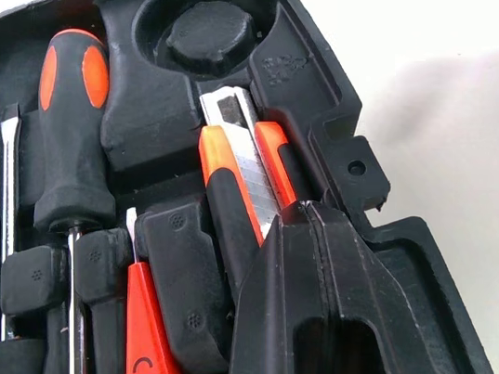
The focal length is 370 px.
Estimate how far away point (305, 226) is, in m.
0.09
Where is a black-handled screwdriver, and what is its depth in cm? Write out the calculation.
Position in the image: (76, 203)
Opposite edges: (34, 223), (109, 223)
Apparent size = 109 - 34 = 75 px
True size ~ 2.2 cm
Depth = focal length * true size / apparent size = 370 * 2.2 / 75 = 10.9 cm
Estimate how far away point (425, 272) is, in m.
0.09
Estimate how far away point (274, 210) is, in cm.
10.9
